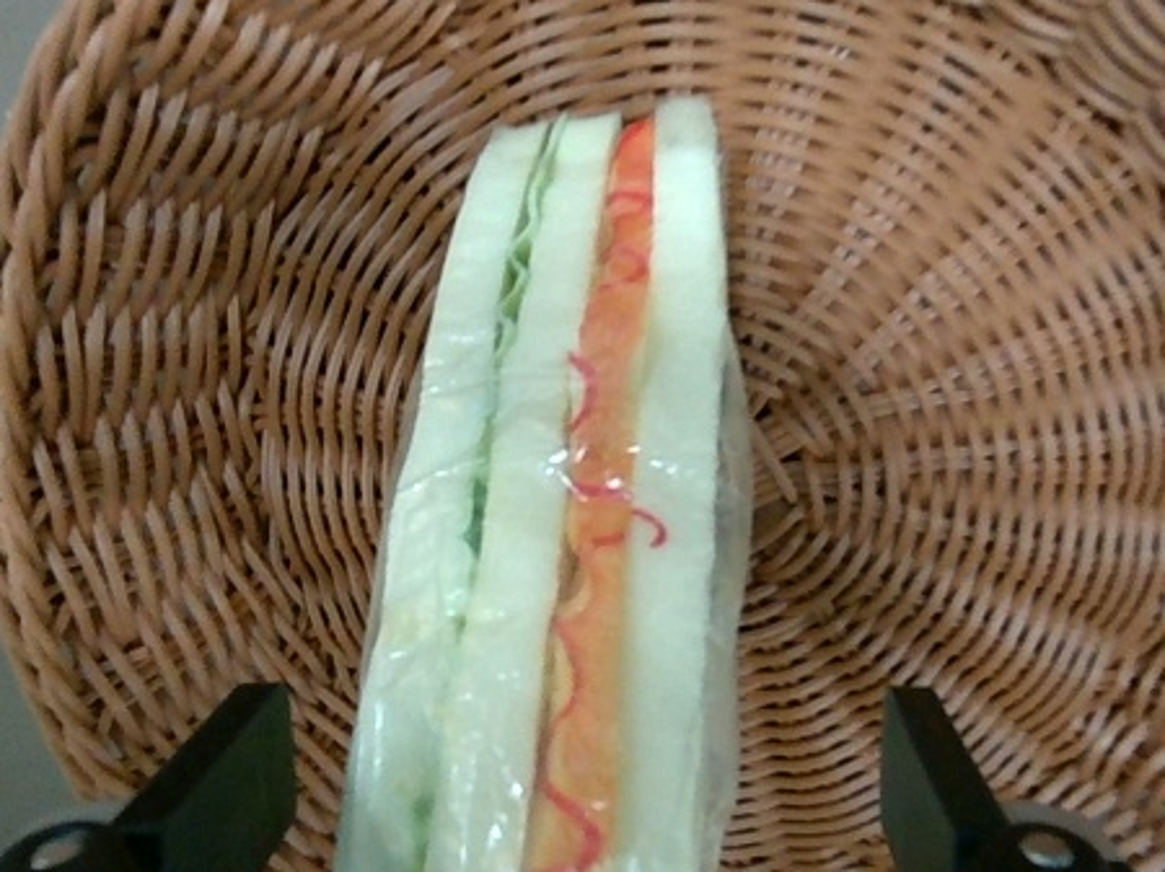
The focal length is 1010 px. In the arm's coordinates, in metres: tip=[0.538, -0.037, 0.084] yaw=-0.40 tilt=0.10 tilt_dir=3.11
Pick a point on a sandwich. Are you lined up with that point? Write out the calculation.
Sandwich: pixel (568, 578)
Spot straight below the gripper: (595, 702)
Error right in the picture ≈ -0.001 m
Error up in the picture ≈ 0.028 m
Picture right, in the arm's axes = (cos(yaw), sin(yaw)) = (cos(-0.40), sin(-0.40)) = (0.921, -0.389)
Picture up, in the arm's axes = (-sin(yaw), cos(yaw)) = (0.389, 0.921)
Move = error right × picture right + error up × picture up = -0.001 × (0.921, -0.389) + 0.028 × (0.389, 0.921) = (0.010, 0.026) m
Goal = tip + move = (0.538, -0.037) + (0.010, 0.026) = (0.548, -0.011) m
Distance to move = √(0.010² + 0.026²) = 0.028 m
Lined up (within 0.02 m)? 0.028 ≥ 0.02, so no
